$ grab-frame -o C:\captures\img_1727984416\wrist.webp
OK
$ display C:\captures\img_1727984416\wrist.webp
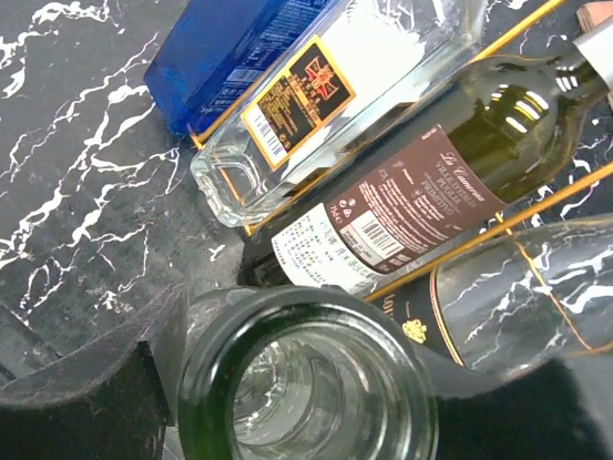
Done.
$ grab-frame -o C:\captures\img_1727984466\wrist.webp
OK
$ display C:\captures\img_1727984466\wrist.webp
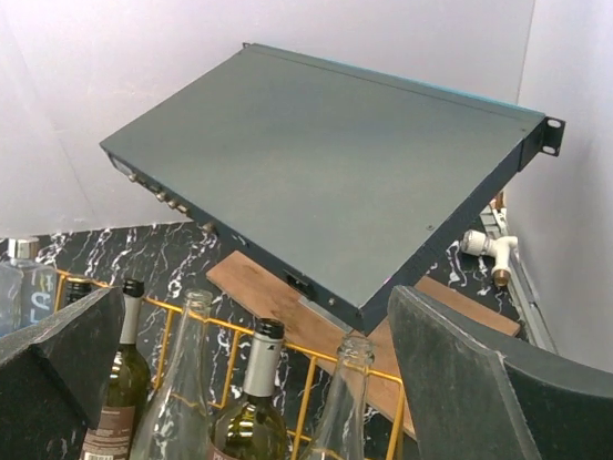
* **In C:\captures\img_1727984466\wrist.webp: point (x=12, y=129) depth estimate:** 82.8 cm.
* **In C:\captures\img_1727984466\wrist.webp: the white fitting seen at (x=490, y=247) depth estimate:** 78.8 cm.
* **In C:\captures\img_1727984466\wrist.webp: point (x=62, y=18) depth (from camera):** 70.9 cm.
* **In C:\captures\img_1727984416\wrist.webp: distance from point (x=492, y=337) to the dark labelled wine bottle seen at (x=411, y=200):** 7.7 cm.
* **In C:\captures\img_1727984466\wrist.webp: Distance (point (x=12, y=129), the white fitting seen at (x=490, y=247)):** 85.3 cm.
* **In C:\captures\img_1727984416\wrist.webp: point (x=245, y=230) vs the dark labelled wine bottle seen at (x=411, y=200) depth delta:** 11.0 cm.
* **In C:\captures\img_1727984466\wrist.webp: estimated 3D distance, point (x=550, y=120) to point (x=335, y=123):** 21.2 cm.
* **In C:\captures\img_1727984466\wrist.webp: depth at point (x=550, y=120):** 48.9 cm.
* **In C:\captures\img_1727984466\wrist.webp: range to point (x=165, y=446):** 45.4 cm.
